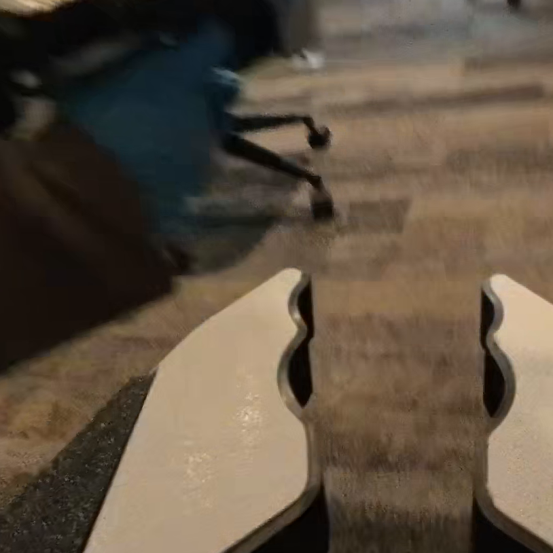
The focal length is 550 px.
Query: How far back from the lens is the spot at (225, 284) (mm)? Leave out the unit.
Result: 1259
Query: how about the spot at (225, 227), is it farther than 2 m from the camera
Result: No.
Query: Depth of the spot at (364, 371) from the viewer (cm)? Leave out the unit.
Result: 91.9
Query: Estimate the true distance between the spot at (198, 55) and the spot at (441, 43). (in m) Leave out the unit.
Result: 2.287
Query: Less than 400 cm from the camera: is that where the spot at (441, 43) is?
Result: Yes.
